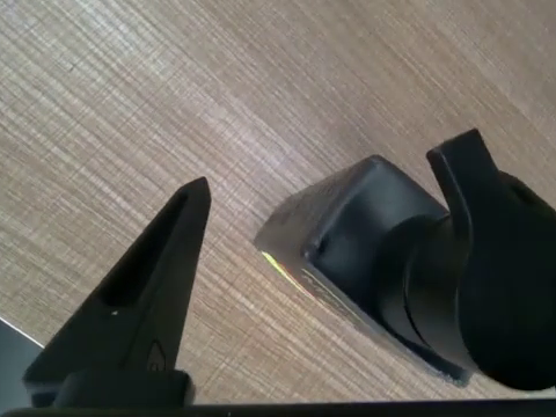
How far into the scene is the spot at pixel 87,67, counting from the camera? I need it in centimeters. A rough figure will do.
17 cm

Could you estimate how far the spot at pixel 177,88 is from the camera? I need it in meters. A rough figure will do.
0.18 m

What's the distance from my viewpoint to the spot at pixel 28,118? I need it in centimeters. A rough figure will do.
17 cm

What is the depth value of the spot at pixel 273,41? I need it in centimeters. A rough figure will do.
19 cm

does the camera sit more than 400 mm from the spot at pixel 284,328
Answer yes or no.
No

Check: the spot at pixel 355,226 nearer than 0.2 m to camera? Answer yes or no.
Yes

